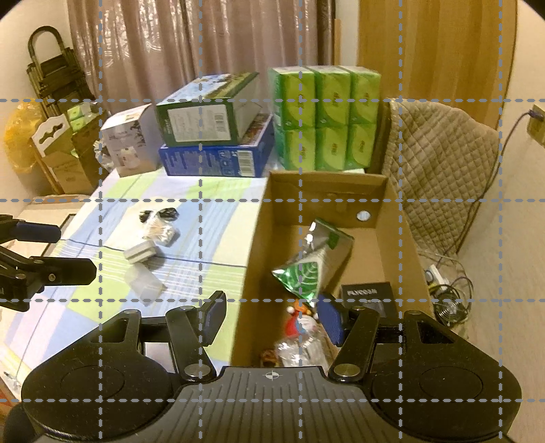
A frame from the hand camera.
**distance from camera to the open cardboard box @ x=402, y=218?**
Estimated at 34.6 centimetres.

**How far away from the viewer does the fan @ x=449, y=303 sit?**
The fan @ x=449, y=303 sits about 66.0 centimetres away.

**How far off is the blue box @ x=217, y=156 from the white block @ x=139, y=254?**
Around 31.3 centimetres, point to point.

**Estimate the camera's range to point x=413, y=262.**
It's 29.8 centimetres away.

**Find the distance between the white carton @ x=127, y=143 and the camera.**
Somewhere near 62.6 centimetres.

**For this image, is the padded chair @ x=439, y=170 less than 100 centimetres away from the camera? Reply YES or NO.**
YES.

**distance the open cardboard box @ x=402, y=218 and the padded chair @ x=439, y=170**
Looks like 46.6 centimetres.

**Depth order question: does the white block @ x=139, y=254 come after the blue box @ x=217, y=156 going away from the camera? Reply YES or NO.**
NO.

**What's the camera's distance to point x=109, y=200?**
The depth is 63.4 centimetres.

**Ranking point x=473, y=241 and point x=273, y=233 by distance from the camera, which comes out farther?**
Point x=473, y=241 is more distant.

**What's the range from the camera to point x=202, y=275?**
Maybe 45.8 centimetres.

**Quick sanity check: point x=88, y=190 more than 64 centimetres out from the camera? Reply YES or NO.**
YES.

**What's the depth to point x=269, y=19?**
Somewhere near 104.4 centimetres.

